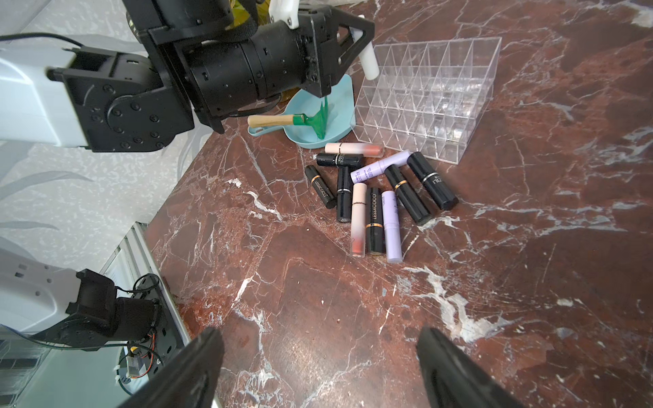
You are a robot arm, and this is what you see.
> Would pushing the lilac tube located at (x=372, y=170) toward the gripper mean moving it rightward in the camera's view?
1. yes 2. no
2
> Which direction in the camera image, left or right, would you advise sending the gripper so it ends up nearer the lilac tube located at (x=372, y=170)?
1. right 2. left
1
